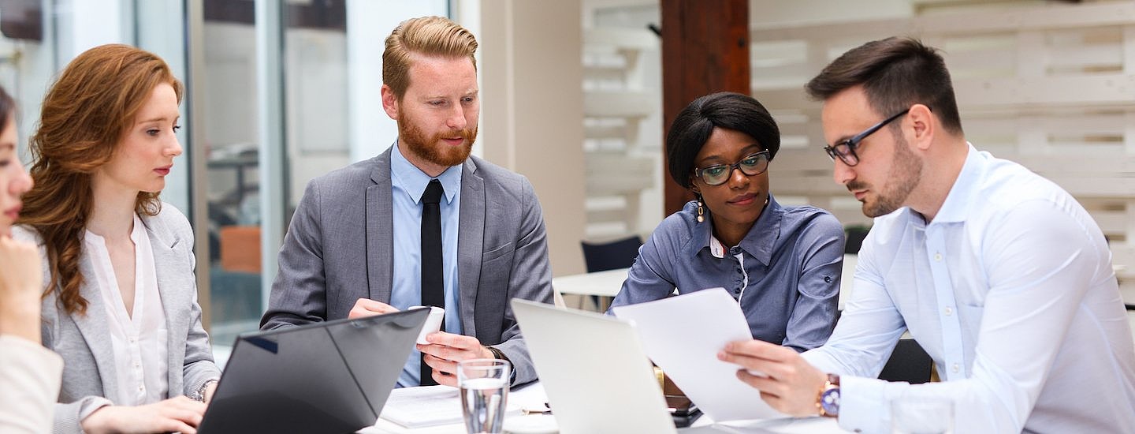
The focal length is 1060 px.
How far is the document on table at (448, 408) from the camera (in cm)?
201.0
